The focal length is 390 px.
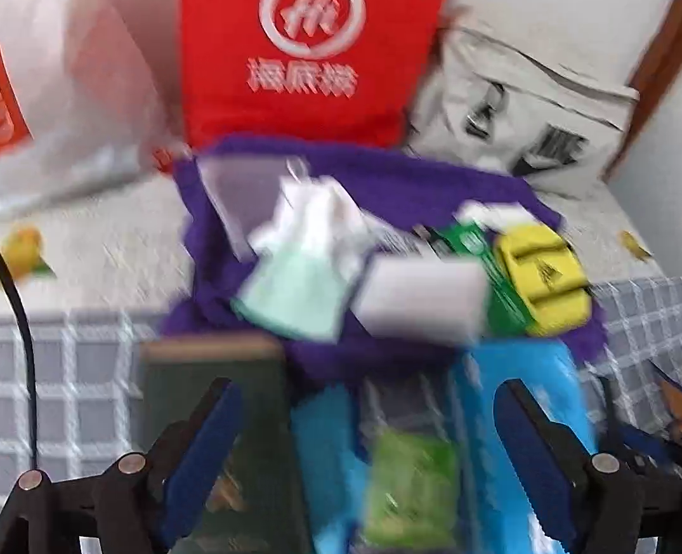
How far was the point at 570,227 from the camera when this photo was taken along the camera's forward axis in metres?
0.425

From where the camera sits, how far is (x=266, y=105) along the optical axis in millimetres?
338

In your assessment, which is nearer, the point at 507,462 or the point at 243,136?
the point at 507,462

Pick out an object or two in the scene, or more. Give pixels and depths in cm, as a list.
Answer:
- red bag [311, 11]: 26.6 cm
- purple towel [393, 183]: 37.2 cm
- yellow pouch [543, 277]: 31.4 cm
- dark green booklet [263, 454]: 16.8 cm
- small green packet [406, 487]: 20.0 cm
- blue tissue pack [484, 485]: 19.1 cm

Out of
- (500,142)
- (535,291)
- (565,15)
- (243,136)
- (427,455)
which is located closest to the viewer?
(427,455)

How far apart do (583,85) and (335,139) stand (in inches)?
12.12

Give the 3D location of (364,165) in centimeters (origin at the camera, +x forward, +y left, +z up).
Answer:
(36.3, -2.2, 10.6)

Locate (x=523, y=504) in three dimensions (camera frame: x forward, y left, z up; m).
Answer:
(0.172, -0.099, -0.127)

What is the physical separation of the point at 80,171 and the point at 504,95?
412mm

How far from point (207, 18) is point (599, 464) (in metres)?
0.363

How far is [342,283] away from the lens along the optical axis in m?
0.273

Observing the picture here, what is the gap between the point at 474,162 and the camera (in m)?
0.390

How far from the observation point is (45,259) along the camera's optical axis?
26.4cm

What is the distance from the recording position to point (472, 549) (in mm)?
190

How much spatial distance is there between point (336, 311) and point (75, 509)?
0.217 m

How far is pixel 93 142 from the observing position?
0.261 m

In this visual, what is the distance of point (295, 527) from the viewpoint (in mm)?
151

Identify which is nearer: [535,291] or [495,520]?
[495,520]
